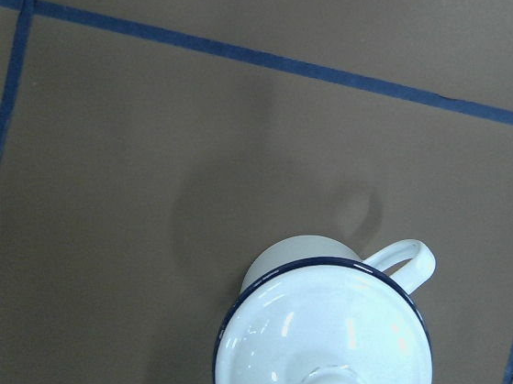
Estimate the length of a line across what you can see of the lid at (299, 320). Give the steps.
Actual size ≈ 9.7 cm
Endpoints: (224, 320), (422, 320)
Size in pixels = 422 − 224 = 198 px
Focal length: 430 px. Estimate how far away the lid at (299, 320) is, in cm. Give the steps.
Distance = focal length × actual size / size in pixels = 430 × 9.7 / 198 = 21.1 cm
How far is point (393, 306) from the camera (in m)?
0.201
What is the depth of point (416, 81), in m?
0.306
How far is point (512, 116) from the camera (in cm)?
31.0
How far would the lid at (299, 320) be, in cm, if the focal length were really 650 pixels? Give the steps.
Distance = focal length × actual size / size in pixels = 650 × 9.7 / 198 = 31.8 cm
